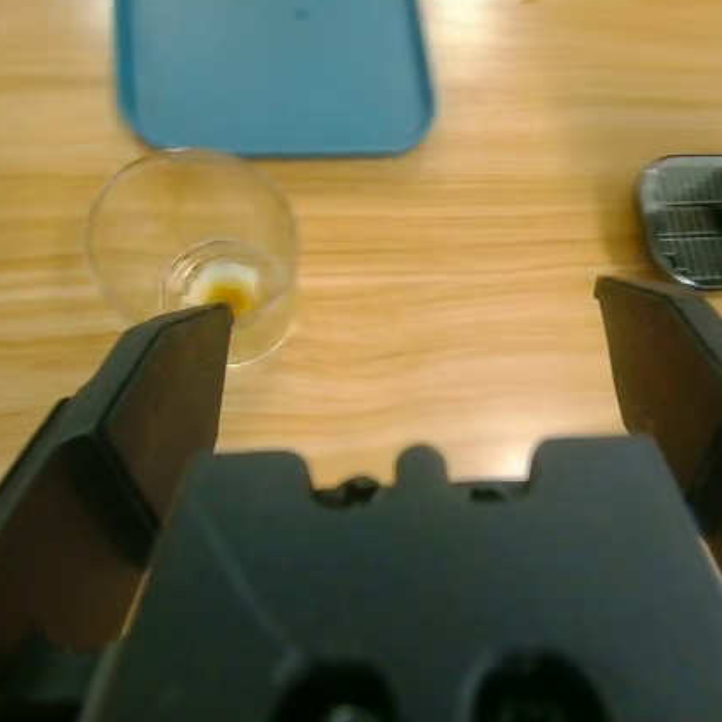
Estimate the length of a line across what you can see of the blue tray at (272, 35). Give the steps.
Physical span ≈ 17.0 cm
Opposite edges: (116, 26), (420, 26)
Span in pixels = 420 − 116 = 304 px
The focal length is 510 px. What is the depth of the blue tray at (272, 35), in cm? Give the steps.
Distance = focal length × physical span ÷ span in pixels = 510 × 17.0 ÷ 304 = 28.5 cm
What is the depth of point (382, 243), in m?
0.281
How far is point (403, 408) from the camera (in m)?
0.264
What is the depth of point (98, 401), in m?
0.078
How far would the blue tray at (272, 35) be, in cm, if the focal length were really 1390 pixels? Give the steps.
Distance = focal length × physical span ÷ span in pixels = 1390 × 17.0 ÷ 304 = 77.7 cm
